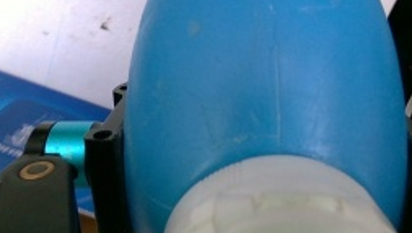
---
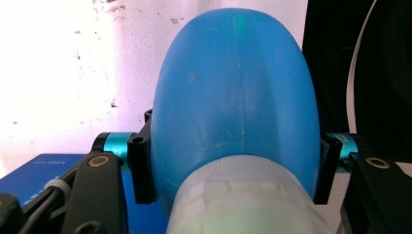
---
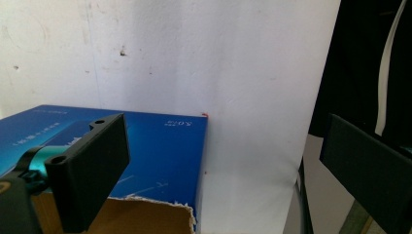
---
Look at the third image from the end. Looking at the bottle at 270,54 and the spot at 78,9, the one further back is the spot at 78,9.
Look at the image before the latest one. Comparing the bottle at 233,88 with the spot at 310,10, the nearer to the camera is the bottle at 233,88.
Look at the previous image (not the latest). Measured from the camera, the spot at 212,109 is 0.07 meters away.
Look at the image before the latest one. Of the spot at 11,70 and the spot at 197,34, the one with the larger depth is the spot at 11,70.
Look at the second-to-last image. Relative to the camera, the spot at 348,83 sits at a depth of 0.37 meters.
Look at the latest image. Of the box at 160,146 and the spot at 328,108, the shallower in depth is the box at 160,146.
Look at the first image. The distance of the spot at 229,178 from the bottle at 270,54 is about 0.03 meters.
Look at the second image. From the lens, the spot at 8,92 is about 0.30 meters away.
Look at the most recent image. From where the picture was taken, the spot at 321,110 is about 0.38 meters away.
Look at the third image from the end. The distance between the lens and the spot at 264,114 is 0.07 meters.
